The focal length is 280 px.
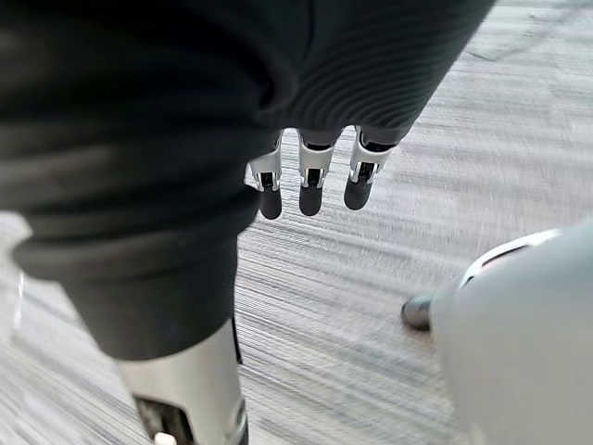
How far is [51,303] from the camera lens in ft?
2.71

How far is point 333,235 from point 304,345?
0.23 m

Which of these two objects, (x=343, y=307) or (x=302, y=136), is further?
(x=343, y=307)

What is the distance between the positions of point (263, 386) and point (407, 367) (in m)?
0.27

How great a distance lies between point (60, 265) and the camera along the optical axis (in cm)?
5.0

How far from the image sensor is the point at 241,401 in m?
0.08

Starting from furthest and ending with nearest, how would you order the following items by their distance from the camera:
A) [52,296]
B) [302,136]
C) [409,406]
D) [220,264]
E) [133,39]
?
[52,296] → [409,406] → [302,136] → [220,264] → [133,39]

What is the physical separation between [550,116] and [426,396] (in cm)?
56.8

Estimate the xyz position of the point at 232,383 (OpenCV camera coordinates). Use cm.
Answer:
(-1.4, 3.8, 7.1)

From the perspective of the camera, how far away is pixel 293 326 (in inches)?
21.90

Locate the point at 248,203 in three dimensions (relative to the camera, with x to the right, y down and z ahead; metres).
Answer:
(-0.009, -0.007, 0.064)

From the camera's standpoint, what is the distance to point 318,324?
54.1 cm

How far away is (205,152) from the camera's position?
52mm

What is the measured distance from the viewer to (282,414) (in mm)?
518

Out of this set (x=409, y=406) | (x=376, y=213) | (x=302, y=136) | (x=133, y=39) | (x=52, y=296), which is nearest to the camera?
(x=133, y=39)

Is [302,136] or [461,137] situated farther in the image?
[461,137]

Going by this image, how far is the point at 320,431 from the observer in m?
0.49

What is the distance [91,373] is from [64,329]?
6.56 inches

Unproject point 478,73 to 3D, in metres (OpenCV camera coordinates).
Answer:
(0.405, -0.342, 0.598)

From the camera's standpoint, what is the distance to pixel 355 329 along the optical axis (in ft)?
1.71

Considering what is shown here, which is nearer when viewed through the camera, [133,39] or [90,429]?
[133,39]

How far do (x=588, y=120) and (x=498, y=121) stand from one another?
147 millimetres
